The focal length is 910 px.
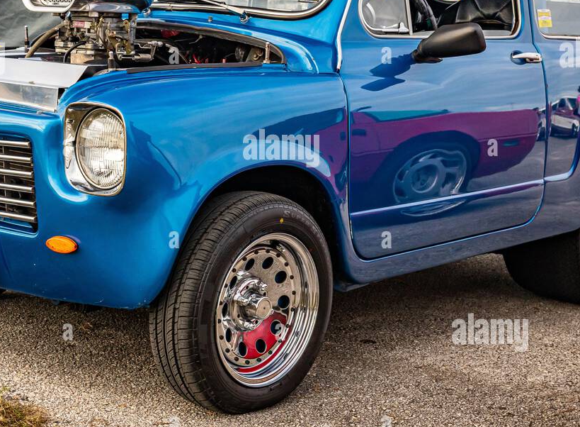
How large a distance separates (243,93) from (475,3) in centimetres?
193

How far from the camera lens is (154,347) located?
3.23 m

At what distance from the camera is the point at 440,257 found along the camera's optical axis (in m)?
4.17

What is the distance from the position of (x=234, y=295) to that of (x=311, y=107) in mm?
766

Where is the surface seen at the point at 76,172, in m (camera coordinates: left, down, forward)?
(0.72, -0.14, 3.05)

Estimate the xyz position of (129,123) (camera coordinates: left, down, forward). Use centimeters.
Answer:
(52, -29, 293)

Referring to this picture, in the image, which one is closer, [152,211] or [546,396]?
[152,211]

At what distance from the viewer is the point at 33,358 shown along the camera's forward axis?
385cm

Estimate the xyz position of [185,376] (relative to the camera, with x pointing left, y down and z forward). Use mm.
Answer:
(364, 570, 3198)

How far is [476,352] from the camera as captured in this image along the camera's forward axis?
168 inches

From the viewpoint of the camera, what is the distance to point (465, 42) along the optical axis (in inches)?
147

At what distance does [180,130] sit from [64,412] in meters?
1.15

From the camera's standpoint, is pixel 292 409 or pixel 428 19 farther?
pixel 428 19

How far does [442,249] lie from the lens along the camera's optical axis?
4156 millimetres

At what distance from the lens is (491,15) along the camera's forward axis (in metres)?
4.59

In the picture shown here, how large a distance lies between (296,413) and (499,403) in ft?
2.73

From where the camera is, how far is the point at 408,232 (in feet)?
13.0

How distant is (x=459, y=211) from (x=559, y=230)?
0.91m

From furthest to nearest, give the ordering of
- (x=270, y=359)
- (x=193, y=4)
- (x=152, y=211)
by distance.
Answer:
(x=193, y=4), (x=270, y=359), (x=152, y=211)

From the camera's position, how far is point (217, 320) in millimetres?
3287

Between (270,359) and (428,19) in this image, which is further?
(428,19)

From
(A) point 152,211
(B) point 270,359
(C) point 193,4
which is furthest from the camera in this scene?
(C) point 193,4

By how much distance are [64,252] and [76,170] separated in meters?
0.29
